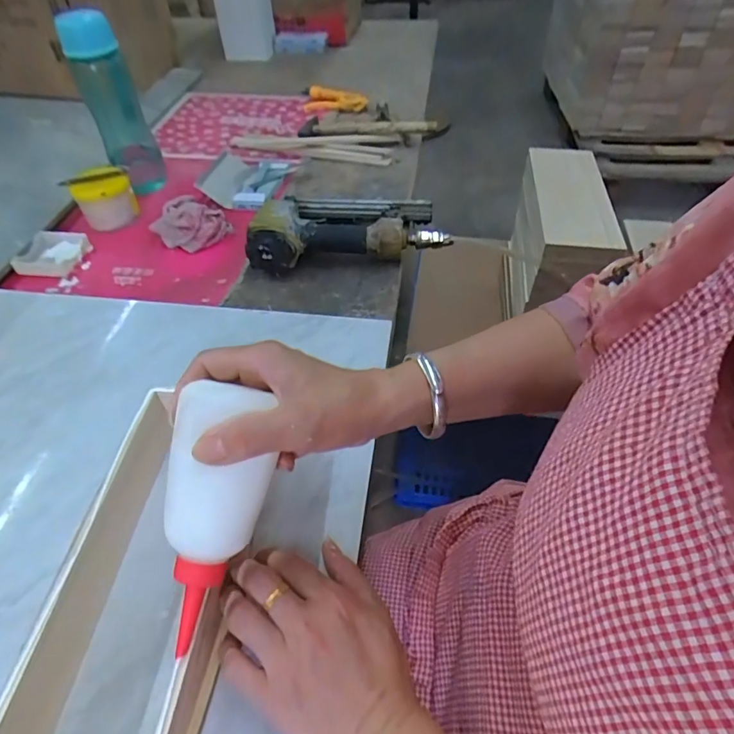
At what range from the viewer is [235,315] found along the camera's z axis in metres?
0.566

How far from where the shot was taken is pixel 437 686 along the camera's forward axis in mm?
376

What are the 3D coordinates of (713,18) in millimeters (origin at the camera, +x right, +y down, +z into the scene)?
(1266, -1275, 1791)

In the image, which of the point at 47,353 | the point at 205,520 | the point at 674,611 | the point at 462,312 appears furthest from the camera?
the point at 462,312

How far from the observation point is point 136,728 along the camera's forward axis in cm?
30.9

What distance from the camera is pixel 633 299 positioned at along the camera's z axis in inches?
9.27

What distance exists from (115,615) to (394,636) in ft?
0.676

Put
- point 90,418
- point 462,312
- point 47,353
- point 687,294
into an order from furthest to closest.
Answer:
point 462,312 → point 47,353 → point 90,418 → point 687,294

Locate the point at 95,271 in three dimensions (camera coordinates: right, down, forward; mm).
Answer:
(-371, -131, 669)

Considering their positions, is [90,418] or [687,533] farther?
[90,418]

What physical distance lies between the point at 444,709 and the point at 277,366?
279 millimetres

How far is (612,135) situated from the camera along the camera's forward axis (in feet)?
6.777

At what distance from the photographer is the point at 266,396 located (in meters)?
0.289

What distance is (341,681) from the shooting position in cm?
29.1

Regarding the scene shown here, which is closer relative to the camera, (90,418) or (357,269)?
(90,418)

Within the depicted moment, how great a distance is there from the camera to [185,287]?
63.8 centimetres

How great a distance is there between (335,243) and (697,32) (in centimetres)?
205.5

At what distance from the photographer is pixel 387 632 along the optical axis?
323 mm

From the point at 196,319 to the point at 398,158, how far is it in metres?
0.481

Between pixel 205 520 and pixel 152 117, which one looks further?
pixel 152 117

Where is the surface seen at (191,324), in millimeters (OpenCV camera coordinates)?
(-198, -48, 553)

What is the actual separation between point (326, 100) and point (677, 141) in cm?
176.7

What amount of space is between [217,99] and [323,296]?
2.324 ft
